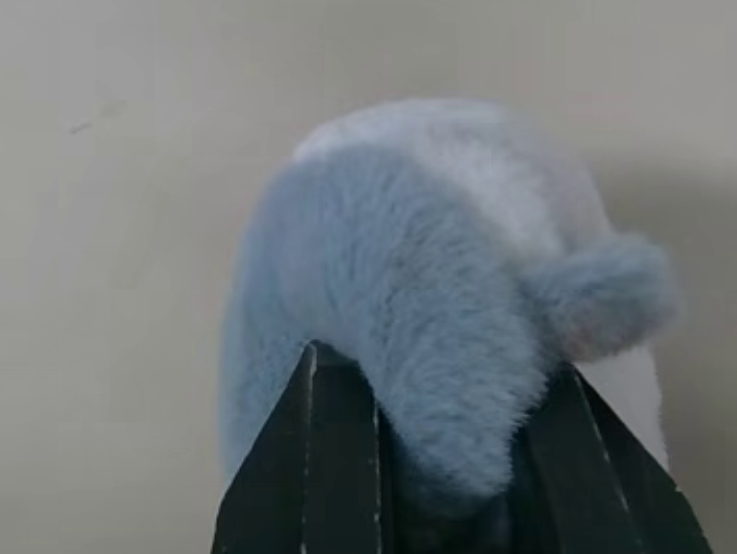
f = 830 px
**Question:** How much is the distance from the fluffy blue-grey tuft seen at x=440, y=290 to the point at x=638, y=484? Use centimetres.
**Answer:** 2.2 centimetres

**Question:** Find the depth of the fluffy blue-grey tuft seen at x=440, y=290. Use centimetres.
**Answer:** 7.3 centimetres

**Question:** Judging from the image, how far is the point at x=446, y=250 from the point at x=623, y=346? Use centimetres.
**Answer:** 1.8 centimetres

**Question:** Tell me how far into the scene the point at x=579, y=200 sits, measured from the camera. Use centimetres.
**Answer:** 8.5 centimetres

